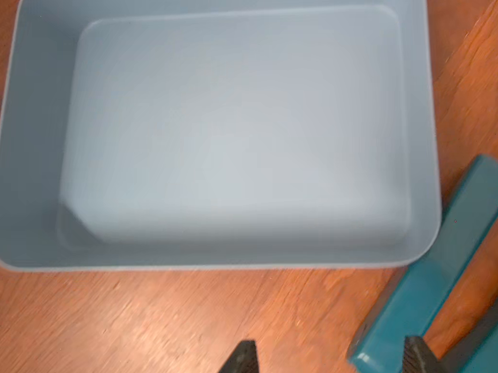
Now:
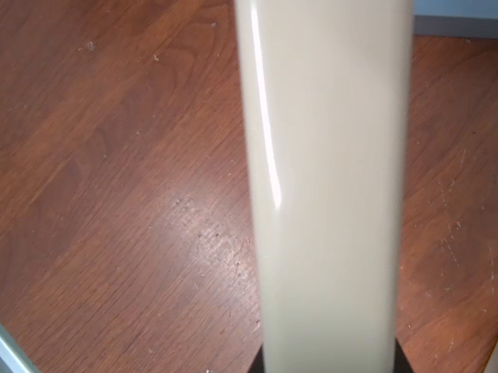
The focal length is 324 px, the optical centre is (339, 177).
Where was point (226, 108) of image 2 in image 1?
[32, 333]
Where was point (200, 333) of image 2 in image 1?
out of view
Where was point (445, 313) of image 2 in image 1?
out of view
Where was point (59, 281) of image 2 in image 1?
out of view
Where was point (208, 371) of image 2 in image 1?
out of view
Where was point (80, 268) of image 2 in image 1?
out of view
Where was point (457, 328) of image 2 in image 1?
out of view
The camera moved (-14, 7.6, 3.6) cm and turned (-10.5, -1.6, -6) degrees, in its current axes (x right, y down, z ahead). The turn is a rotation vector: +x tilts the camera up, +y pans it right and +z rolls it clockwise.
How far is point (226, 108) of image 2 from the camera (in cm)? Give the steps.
Same point in image 1: (32, 333)
Lens distortion: small, but non-square pixels can throw off triangulation
Depth ≈ 20.4 cm
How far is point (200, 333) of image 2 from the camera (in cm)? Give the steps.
Same point in image 1: out of view, so can't triangulate
Depth ≈ 20.7 cm
